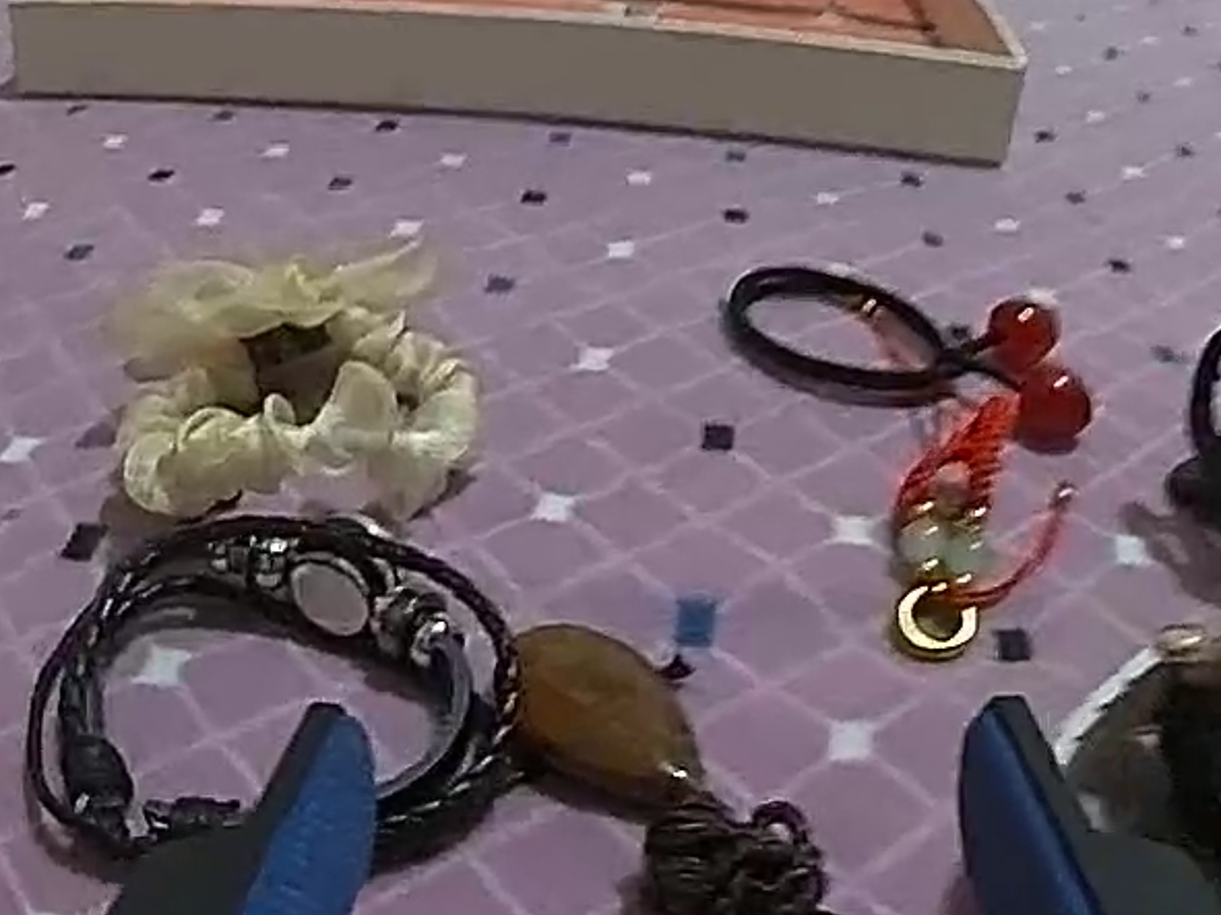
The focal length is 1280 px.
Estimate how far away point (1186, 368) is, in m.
0.283
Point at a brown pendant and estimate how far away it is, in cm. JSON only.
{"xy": [602, 715], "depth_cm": 17.5}
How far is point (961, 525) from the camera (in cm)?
21.1
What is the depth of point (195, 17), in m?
0.368
